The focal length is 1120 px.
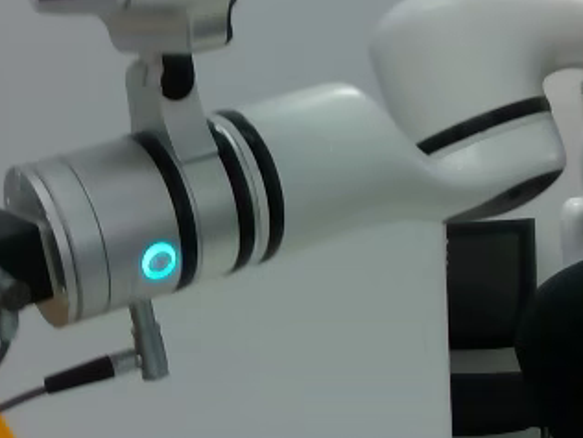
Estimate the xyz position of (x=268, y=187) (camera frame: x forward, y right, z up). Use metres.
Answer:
(0.433, -0.009, 0.012)

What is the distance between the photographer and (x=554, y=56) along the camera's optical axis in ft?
1.653

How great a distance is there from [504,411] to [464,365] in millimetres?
320

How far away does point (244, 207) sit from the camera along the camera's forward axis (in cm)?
43.0

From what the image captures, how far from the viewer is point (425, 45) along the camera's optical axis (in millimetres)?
492

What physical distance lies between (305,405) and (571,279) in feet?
1.729

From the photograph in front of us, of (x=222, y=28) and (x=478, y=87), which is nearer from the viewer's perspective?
(x=222, y=28)

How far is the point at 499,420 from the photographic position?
2510 mm

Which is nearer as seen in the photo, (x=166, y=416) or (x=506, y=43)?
(x=506, y=43)

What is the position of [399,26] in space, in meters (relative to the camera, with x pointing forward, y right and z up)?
(0.499, 0.046, 0.082)

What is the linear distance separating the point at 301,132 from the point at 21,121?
1.505 ft

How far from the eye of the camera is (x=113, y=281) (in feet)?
1.353

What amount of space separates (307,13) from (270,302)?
0.687ft

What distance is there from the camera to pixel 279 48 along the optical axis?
82.0 cm

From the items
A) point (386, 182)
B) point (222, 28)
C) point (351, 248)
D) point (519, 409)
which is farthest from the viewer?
point (519, 409)

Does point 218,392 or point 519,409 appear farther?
point 519,409

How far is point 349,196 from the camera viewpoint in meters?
0.451

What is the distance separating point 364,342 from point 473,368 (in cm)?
205.0

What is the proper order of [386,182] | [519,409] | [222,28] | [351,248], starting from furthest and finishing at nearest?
1. [519,409]
2. [351,248]
3. [386,182]
4. [222,28]

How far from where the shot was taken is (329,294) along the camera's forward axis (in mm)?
829

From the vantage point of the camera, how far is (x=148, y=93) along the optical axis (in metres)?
0.423

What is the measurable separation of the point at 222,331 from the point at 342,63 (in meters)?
0.215

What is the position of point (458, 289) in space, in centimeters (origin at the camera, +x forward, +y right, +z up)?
(276.8, 40.0, -17.1)
